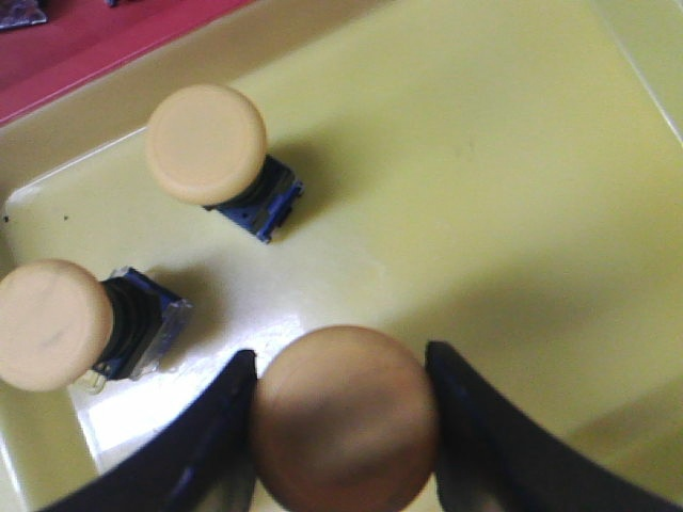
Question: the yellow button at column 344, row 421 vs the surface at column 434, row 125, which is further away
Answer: The surface at column 434, row 125.

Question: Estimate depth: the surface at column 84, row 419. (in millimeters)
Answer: 228 millimeters.

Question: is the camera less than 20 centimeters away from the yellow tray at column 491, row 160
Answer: No.

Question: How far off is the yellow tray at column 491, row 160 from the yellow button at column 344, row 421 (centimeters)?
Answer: 17.4 centimeters.

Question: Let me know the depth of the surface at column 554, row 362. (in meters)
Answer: 0.220 meters.

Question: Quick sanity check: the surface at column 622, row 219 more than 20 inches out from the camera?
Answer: No.

